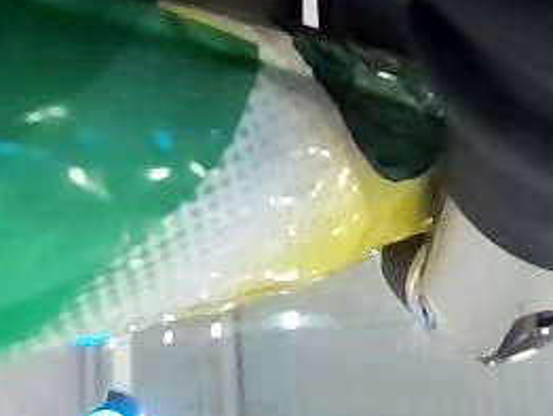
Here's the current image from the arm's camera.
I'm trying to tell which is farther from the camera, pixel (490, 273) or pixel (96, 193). pixel (490, 273)
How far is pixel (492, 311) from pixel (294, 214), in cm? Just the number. 4.0
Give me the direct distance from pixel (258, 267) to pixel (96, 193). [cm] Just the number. 2.3
